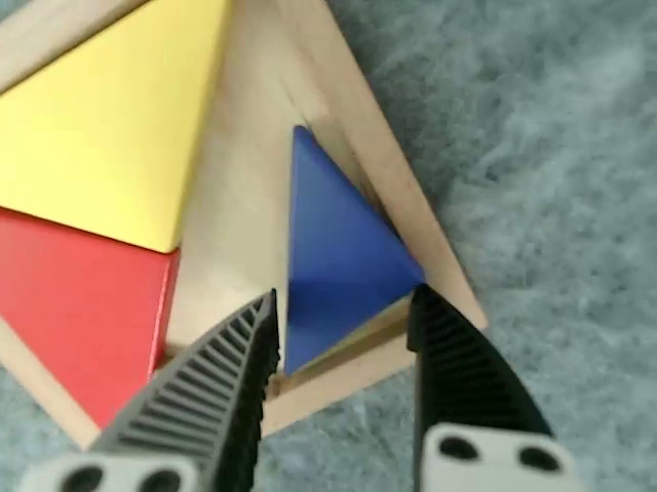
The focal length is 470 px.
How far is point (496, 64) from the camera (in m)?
0.103
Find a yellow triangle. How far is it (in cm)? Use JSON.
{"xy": [101, 127], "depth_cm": 10.0}
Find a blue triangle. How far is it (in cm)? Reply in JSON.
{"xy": [352, 267], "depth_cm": 11.0}
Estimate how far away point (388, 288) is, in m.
0.112
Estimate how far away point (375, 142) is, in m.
0.103
